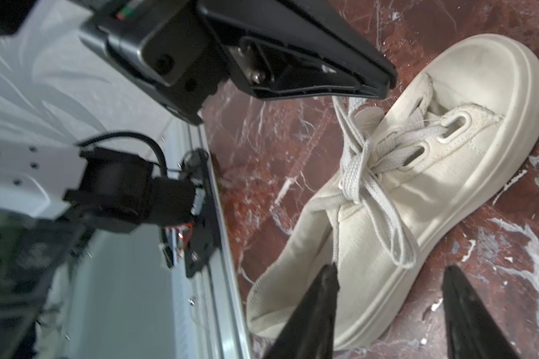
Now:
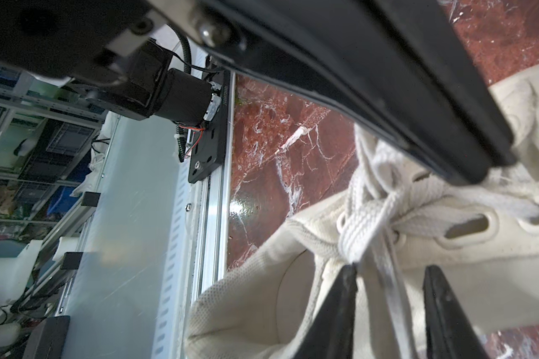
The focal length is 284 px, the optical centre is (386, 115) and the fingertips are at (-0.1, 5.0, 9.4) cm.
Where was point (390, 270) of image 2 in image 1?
[380, 192]
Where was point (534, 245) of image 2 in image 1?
[448, 147]
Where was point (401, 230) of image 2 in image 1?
[378, 172]
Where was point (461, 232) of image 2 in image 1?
[411, 159]
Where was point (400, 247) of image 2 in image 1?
[380, 180]
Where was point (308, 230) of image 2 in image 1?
[322, 197]
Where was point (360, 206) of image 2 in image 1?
[349, 163]
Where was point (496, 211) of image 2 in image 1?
[425, 139]
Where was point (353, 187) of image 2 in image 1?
[344, 156]
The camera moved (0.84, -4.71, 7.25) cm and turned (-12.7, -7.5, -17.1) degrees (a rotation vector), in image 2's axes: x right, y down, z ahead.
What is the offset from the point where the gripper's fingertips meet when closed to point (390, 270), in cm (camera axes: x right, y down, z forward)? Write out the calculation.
Same point in image 1: (380, 192)
Lens distortion: small
Without the rotation = (380, 192) rotated by (12.7, 7.5, 17.1) degrees = (404, 129)
Parallax in y = 129 - 270 = -141 px
Pixels from centre = 129 - 115 = 14 px
Depth = (focal length × move down - pixels from centre × move ahead) / parallax = (284 × (-4.71) - 14 × 7.25) / (-141) = (-1337.64 - 101.5) / (-141) = -1439.14 / (-141) = 10.2 cm
Right of the camera ≈ 0.2 cm
Down from the camera ≈ 5.2 cm
From the fingertips = (right, down, depth) - fingertips = (0.2, 5.2, 10.2) - (-0.1, 5.0, 9.4) = (0.3, 0.2, 0.8) cm
If I closed now, would that point be between the fingertips? maybe
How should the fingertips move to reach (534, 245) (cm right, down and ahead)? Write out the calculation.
Same point in image 1: (448, 147)
Lens distortion: small
Without the rotation = (448, 147) rotated by (12.7, 7.5, 17.1) degrees = (484, 108)
Parallax in y = 108 - 245 = -137 px
Pixels from centre = 108 - 115 = -7 px
Depth = (focal length × move down - pixels from centre × move ahead) / parallax = (284 × (-4.71) - (-7) × 7.25) / (-137) = (-1337.64 - (-50.75)) / (-137) = -1286.89 / (-137) = 9.4 cm
Right of the camera ≈ 4.9 cm
Down from the camera ≈ 4.0 cm
From the fingertips = (right, down, depth) - fingertips = (4.9, 4.0, 9.4) - (-0.1, 5.0, 9.4) = (5.0, -1.0, 0.0) cm
If I closed now, would that point be between the fingertips? no
